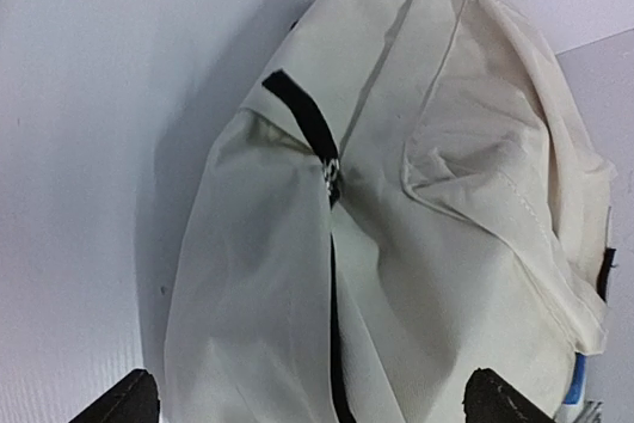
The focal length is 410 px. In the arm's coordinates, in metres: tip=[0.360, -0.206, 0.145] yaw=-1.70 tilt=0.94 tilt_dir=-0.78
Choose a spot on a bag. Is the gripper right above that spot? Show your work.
Bag: at (423, 182)
Spot straight below the gripper: (181, 344)
Gap right in the picture ≈ 0.092 m
Gap up in the picture ≈ 0.076 m
Picture right, in the arm's axes = (cos(yaw), sin(yaw)) = (cos(-1.70), sin(-1.70)) = (-0.129, -0.992)
Picture up, in the arm's axes = (-sin(yaw), cos(yaw)) = (0.992, -0.129)
Move = gap right × picture right + gap up × picture up = 0.092 × (-0.129, -0.992) + 0.076 × (0.992, -0.129) = (0.064, -0.101) m
Goal = tip + move = (0.360, -0.206) + (0.064, -0.101) = (0.424, -0.307) m
Length of the move = √(0.064² + (-0.101)²) = 0.120 m
Lined up (within 0.02 m)? 0.120 ≥ 0.02, so no
